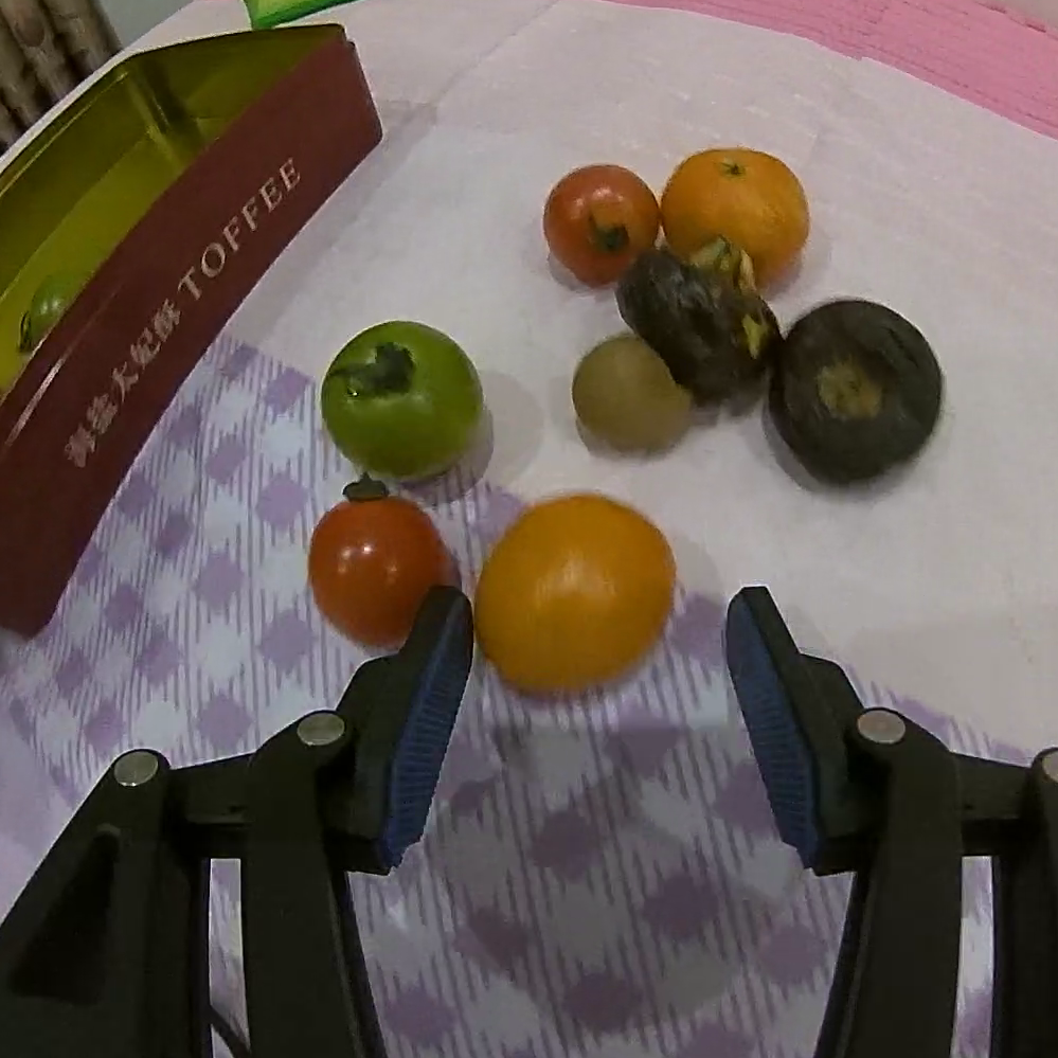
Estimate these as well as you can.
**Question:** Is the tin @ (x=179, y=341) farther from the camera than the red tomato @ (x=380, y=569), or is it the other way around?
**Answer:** The tin

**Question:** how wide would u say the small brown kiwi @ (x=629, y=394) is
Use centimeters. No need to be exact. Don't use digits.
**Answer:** Two centimetres

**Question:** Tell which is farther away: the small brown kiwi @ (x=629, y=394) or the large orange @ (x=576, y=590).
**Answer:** The small brown kiwi

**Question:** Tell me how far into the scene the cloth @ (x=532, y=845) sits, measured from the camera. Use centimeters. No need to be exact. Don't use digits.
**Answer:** Eleven centimetres

